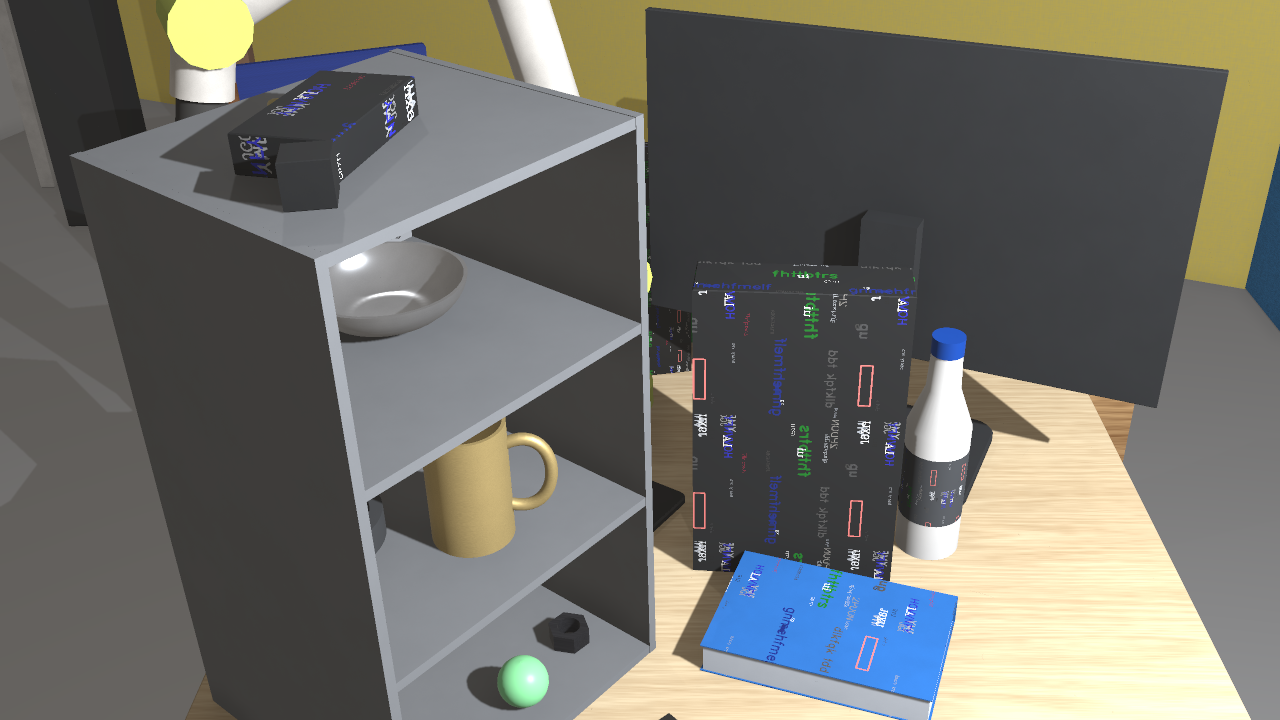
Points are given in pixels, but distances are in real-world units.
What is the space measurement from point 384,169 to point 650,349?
2.421 ft

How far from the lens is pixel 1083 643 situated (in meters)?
1.14

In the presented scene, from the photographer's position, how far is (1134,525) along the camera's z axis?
4.215 feet

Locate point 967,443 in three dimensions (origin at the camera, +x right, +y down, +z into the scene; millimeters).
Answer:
(300, 77, 1190)

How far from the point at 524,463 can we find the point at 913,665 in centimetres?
36.8

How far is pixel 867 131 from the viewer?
123.7 centimetres

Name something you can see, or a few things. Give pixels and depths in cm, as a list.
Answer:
- bowl (396, 288): 102.4 cm
- mug (481, 492): 97.0 cm

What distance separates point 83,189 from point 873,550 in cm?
73.8

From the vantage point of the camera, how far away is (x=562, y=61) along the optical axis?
1252mm

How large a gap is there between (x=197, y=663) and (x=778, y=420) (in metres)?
1.59

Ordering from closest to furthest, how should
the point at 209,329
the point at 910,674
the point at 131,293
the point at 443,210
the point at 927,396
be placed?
the point at 443,210, the point at 209,329, the point at 131,293, the point at 910,674, the point at 927,396

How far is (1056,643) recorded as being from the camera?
114.5cm

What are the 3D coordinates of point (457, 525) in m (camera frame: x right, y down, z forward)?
(-0.138, 0.125, 0.983)

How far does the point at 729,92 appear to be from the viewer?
1.28 metres

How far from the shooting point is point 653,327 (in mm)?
1518

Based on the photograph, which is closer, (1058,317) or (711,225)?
(1058,317)

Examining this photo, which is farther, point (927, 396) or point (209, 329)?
point (927, 396)

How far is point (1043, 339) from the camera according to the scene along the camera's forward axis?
1.26m
